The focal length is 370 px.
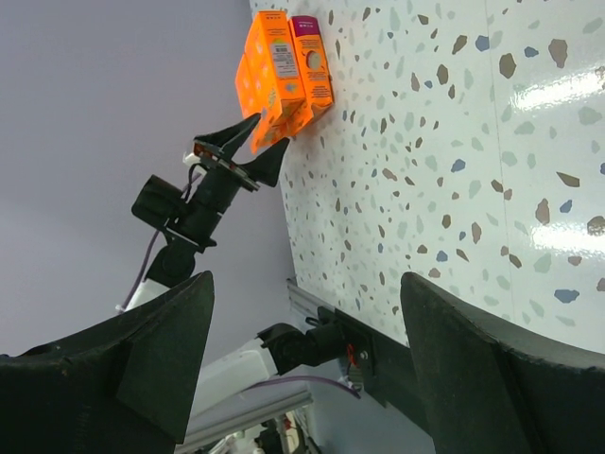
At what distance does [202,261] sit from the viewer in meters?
0.852

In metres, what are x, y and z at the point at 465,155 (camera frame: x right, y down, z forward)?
(0.146, -0.073, 0.349)

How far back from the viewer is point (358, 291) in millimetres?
605

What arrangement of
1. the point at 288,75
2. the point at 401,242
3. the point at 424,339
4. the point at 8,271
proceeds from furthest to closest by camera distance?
the point at 8,271 > the point at 288,75 > the point at 401,242 > the point at 424,339

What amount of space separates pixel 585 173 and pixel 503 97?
89 millimetres

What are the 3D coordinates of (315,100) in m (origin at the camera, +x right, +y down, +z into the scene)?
(0.008, -0.191, 0.537)

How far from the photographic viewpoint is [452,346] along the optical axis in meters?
0.093

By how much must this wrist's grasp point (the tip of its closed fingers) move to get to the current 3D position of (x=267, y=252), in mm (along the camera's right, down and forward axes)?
(-102, 29, 764)

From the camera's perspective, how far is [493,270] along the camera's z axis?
13.56 inches

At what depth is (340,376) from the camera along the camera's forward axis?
731 millimetres

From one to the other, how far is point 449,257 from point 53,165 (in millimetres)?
750

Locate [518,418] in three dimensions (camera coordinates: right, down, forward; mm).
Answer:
(36, 32, 64)

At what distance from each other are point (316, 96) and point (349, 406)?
0.572m

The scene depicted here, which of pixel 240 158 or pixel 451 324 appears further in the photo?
pixel 240 158

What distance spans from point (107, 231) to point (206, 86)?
1.250 ft

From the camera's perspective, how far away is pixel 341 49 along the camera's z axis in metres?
0.505

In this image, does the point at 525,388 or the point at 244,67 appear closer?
the point at 525,388

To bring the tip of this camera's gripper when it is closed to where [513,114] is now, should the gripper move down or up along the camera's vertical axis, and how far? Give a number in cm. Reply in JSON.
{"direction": "up", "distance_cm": 11.2}

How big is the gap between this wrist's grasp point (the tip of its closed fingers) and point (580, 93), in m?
0.237

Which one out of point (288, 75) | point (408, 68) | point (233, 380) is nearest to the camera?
point (408, 68)

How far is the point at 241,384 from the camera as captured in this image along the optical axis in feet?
1.899

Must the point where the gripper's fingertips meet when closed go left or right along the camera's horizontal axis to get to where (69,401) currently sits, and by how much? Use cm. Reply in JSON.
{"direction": "left", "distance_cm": 3.7}

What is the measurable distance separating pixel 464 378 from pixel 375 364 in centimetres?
53.7

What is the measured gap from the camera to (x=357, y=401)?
68.5 cm

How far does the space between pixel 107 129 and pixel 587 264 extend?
82.4 centimetres

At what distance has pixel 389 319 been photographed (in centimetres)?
53.3
